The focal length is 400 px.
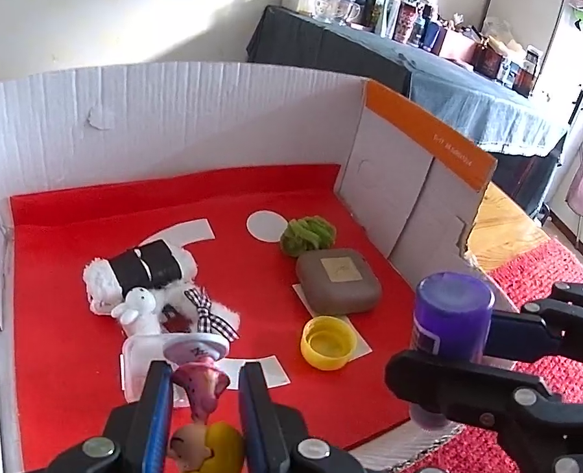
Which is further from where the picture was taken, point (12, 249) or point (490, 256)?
point (490, 256)

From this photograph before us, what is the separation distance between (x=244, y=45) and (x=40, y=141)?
1.253m

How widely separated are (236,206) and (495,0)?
6.793 feet

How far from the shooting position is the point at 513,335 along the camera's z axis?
0.130 metres

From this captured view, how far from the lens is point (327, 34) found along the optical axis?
100.5cm

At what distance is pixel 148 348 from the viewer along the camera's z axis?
160 millimetres

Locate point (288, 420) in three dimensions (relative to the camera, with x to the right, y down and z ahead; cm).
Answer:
(0.1, 4.4, 9.0)

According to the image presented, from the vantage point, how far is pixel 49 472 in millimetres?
57

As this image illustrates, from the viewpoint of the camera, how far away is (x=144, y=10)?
40.67 inches

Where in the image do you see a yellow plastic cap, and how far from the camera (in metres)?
(328, 343), 0.219 metres

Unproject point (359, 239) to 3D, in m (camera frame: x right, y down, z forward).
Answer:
(0.054, 0.002, 0.309)

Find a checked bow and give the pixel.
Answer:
(214, 319)

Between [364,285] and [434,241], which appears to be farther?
[434,241]

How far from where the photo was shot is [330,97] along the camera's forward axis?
0.954ft

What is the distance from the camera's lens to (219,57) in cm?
128.0

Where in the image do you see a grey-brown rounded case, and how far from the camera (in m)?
(338, 281), 0.239 m

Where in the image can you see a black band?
[140,271]

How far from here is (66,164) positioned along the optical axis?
0.730ft

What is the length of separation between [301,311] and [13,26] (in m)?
1.188

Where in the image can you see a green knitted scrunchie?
[309,236]

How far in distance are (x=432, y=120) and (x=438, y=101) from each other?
75.9cm

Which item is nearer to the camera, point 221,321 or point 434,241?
point 221,321
